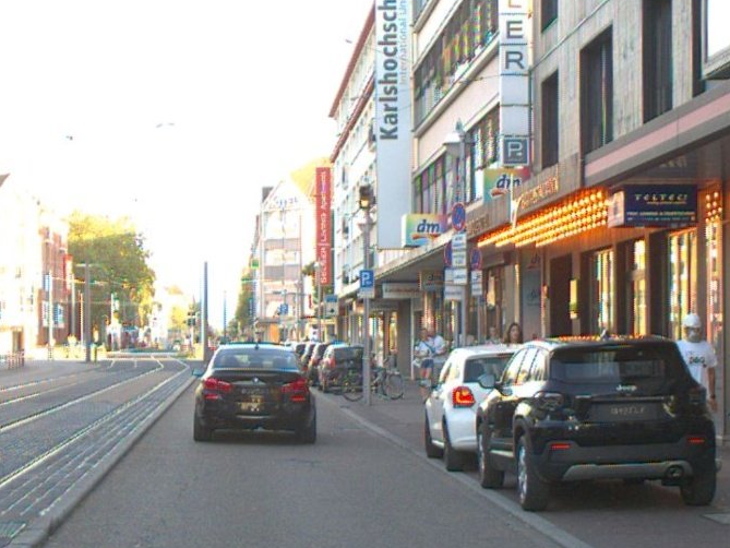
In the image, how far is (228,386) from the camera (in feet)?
85.3

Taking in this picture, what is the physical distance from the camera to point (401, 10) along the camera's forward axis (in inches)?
2537

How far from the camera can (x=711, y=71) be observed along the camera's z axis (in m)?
21.9

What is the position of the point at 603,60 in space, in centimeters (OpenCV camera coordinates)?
(443, -377, 3315)

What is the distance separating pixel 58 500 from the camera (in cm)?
1581

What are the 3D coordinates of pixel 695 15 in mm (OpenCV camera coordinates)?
(4643, -3462, 25196)

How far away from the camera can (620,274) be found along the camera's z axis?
31.2 meters

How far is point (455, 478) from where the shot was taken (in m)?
20.5

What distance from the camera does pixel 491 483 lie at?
1882cm

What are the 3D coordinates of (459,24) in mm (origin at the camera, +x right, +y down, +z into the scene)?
(2749, -6915, 51703)

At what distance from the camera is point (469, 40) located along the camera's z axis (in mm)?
49612

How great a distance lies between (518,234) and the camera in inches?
1386
